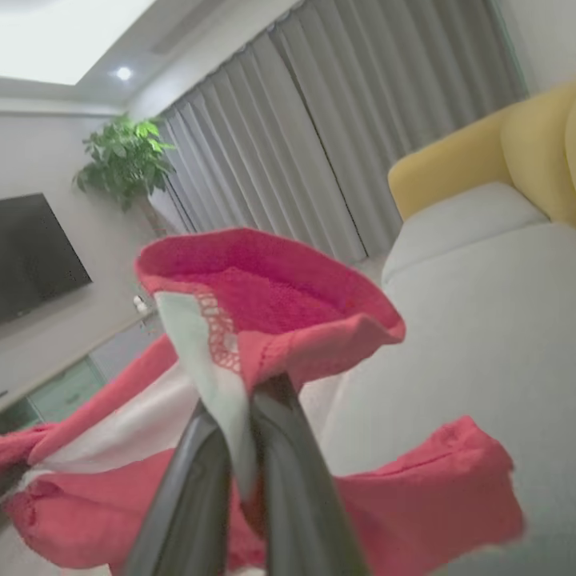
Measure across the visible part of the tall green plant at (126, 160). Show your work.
Physical span ~ 78.5 cm
Edges: (79, 186), (162, 142)
Span in the image = sqrt((162 - 79)**2 + (186 - 142)**2) = 94 px
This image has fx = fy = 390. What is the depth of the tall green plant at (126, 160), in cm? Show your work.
Depth = focal length * physical span / span in the image = 390 * 78.5 / 94 = 325.7 cm
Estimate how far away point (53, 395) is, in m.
2.14
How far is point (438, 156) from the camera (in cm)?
226.7
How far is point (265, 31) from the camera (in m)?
3.17
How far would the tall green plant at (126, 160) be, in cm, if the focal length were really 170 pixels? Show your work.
Depth = focal length * physical span / span in the image = 170 * 78.5 / 94 = 142.0 cm
